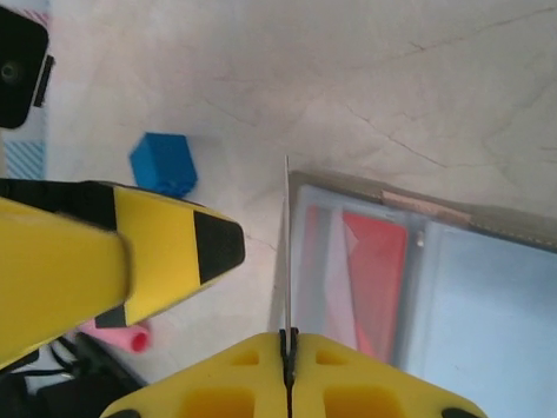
<question>If the image were flipped only top to bottom, which side of the red card near (372, 254) would the blue block near (163, 163) be on, right or left?</question>
<answer>left</answer>
<question>The card holder near (499, 307) sits toward which compass direction, west or east, if this photo was taken with the camera level and looking south?</question>
<answer>west</answer>
<question>If the arm slides the blue block near (163, 163) to the left in the image, does that move it toward or away from the red card near (372, 254)?</question>
<answer>away from</answer>
